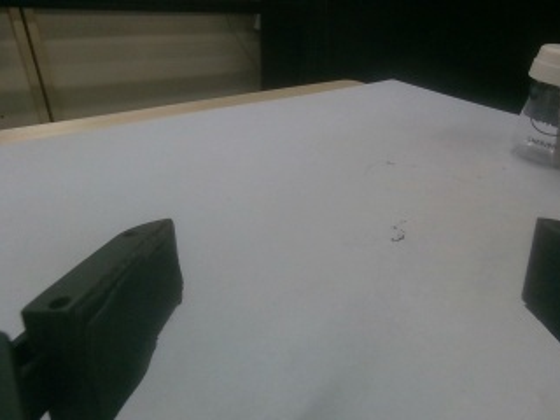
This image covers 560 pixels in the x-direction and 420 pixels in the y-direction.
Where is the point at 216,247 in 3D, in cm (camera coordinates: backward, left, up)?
(-25.0, 4.1, -2.4)

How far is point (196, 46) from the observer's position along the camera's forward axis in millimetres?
1665

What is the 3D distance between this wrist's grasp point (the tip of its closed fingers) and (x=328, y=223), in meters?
0.167

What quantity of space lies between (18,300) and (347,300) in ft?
0.565

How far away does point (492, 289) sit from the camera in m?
0.222

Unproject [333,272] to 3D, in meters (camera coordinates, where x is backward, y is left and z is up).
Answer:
(-0.232, -0.033, -0.038)

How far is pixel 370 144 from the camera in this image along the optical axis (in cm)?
41.5

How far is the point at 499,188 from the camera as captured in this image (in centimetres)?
33.9

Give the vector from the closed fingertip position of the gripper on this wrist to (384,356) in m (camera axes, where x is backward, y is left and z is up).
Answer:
(-0.068, -0.031, -0.063)

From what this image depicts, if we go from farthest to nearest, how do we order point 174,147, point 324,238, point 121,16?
point 121,16, point 174,147, point 324,238

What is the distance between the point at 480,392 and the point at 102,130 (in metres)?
0.402

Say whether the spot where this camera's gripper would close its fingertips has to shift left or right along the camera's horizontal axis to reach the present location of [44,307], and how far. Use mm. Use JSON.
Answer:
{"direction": "left", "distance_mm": 55}

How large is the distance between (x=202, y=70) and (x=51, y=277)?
1.673 meters

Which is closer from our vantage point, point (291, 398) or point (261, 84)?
point (291, 398)

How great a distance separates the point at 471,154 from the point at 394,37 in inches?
26.28

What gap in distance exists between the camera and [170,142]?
0.392 m

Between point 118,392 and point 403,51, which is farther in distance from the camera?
point 403,51

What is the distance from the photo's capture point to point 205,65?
1.735 metres

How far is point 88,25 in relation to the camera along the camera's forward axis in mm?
1371

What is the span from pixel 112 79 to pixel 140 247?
1.647 metres

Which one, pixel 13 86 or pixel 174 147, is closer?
pixel 174 147

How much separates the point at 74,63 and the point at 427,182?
1.450m

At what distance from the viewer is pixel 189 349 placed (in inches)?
7.18

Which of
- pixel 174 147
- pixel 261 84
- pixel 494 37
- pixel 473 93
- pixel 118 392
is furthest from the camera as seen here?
pixel 261 84

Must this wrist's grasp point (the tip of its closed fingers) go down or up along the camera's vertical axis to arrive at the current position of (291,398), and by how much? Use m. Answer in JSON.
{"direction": "down", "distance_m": 0.073}

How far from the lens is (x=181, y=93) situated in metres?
1.737

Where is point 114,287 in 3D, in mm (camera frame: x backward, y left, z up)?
(-69, 29, -14)
